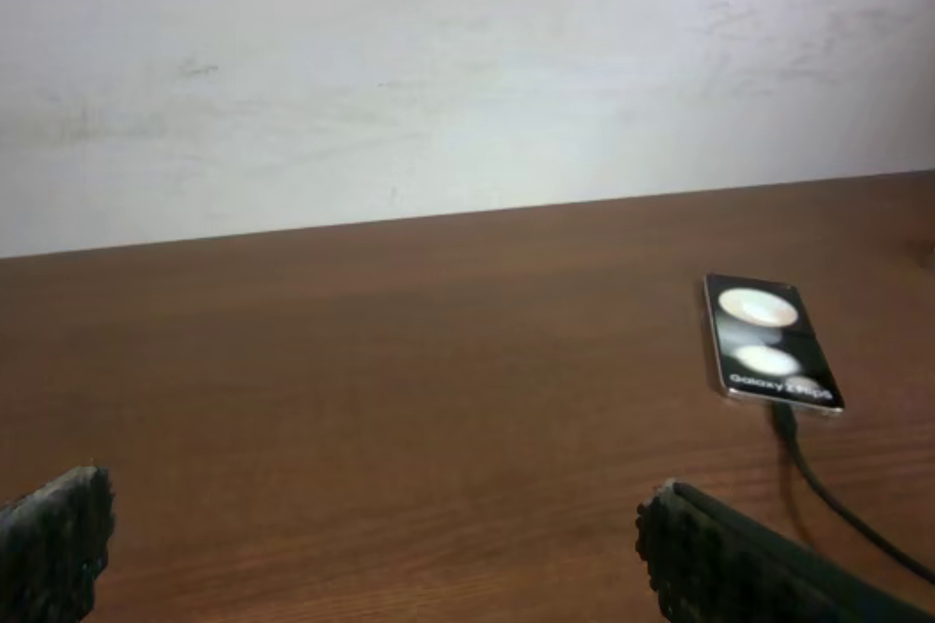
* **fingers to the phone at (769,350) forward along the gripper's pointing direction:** 29.1 centimeters
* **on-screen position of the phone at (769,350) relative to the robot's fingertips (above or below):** above
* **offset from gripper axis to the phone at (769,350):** 27.8 centimeters right / 14.3 centimeters down
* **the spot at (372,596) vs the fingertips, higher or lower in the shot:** lower
